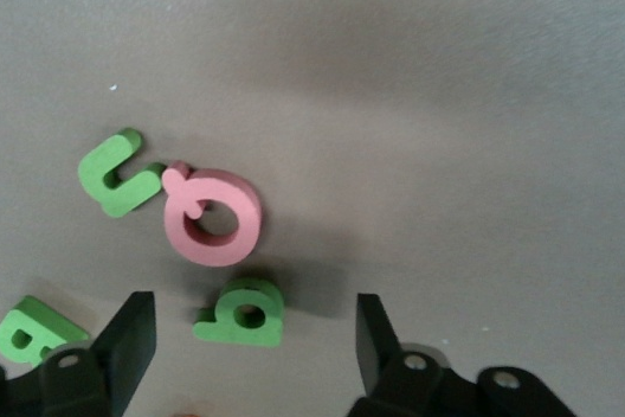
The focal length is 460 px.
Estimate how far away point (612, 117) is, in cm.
13.6
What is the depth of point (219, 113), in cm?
14.7
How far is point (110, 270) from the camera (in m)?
0.171
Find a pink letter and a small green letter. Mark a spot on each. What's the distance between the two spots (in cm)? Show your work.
Pink letter: pixel (191, 190), depth ≈ 14.8 cm
Small green letter: pixel (246, 315), depth ≈ 17.0 cm
Difference across the image ≈ 5.1 cm
Depth difference = 17.0 - 14.8 = 2.2 cm
Straight-line distance = √(difference across the image² + depth difference²) = √(5.1² + 2.2²) = 5.6 cm
